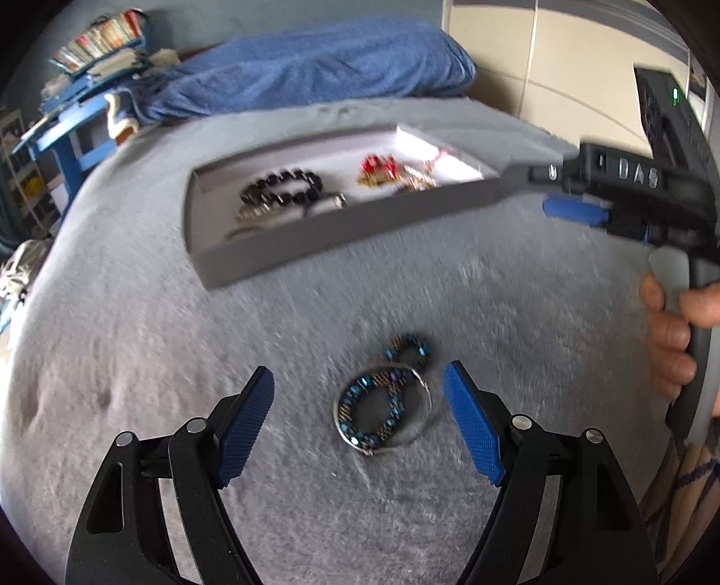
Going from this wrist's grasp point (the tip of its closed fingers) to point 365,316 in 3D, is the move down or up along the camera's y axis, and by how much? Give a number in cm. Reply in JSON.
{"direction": "up", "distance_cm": 2.3}

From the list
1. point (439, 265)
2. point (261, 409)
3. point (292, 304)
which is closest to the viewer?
point (261, 409)

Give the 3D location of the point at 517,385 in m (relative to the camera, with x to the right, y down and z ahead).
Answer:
(0.089, 0.050, 0.134)

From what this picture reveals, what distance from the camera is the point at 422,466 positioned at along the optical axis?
0.358 feet

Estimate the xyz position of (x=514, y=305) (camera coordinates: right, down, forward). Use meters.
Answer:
(0.108, 0.006, 0.174)

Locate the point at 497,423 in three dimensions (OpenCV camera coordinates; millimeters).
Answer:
(42, 38, 70)

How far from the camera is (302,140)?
305 millimetres

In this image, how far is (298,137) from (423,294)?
26.0cm

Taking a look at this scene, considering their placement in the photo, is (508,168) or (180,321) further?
(180,321)

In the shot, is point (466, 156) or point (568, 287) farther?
point (466, 156)

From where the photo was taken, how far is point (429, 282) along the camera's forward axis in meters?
0.187

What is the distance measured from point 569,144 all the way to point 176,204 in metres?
0.930

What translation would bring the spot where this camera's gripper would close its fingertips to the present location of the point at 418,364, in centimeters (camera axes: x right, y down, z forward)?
(3.2, 0.1, 1.4)

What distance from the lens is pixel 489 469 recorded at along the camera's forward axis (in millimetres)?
62

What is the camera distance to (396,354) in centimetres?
14.9

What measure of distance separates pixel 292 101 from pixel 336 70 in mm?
197

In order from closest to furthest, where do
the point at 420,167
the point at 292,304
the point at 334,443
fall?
the point at 334,443 < the point at 292,304 < the point at 420,167

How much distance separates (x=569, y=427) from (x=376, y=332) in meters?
0.132

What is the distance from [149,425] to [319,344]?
0.384ft

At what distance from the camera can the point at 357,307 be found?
0.566ft

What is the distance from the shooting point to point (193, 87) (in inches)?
23.52

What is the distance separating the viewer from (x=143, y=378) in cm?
13.1

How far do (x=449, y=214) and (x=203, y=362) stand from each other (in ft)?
0.782

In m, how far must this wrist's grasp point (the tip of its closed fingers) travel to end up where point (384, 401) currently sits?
0.022

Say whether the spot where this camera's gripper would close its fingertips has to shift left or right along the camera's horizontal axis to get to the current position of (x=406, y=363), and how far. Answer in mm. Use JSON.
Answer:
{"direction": "right", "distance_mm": 25}

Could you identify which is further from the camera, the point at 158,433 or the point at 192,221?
the point at 192,221

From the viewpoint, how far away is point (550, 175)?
0.367ft
